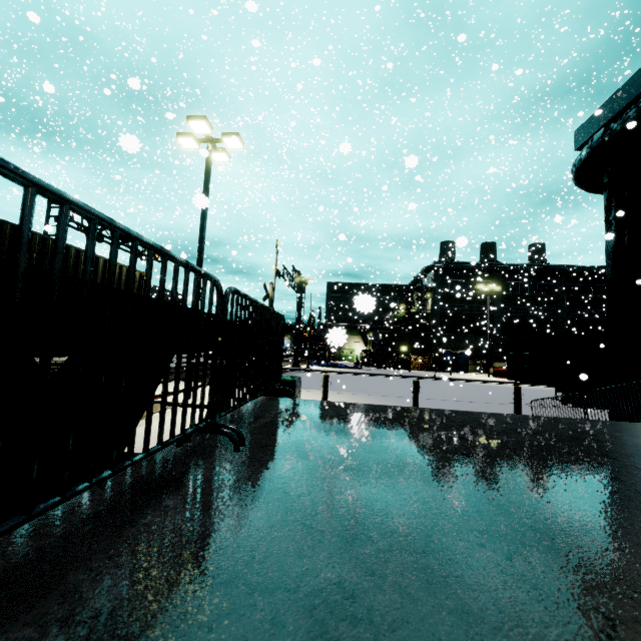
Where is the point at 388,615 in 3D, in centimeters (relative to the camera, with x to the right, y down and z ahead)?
(16, 69, 75)

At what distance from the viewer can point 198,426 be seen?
171 centimetres

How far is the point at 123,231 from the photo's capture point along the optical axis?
1064mm

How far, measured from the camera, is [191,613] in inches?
28.5

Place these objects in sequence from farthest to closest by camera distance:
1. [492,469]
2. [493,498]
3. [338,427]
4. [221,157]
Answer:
1. [221,157]
2. [338,427]
3. [492,469]
4. [493,498]

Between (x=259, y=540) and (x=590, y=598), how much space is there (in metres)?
0.91

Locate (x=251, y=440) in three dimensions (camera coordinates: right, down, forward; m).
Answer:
(-0.44, 0.77, 2.06)

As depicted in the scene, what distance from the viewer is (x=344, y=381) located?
78.9ft

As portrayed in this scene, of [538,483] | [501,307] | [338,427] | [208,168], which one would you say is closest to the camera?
[538,483]

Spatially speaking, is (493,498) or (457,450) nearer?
(493,498)

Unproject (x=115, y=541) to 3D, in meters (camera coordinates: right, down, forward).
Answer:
(-0.62, 0.67, 0.97)

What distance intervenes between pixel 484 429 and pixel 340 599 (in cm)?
240

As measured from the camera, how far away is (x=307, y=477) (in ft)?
4.99

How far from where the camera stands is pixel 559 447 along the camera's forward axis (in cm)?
230

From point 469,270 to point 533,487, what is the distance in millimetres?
45545

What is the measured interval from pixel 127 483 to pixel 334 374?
29.4 metres

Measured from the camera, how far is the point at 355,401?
1309cm

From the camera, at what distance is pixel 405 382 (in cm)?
2602

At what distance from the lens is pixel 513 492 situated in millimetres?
1480

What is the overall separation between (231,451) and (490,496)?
1326mm

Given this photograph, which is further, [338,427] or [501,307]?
[501,307]

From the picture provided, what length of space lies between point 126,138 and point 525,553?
350 cm

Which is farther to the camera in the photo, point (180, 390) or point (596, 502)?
point (180, 390)
